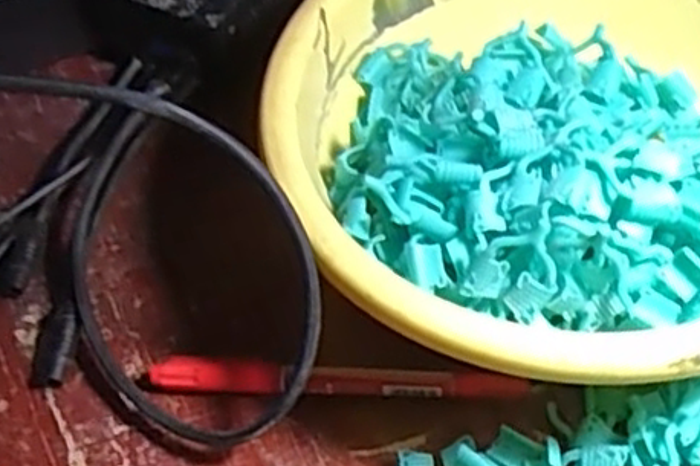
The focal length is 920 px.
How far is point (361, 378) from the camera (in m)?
0.342
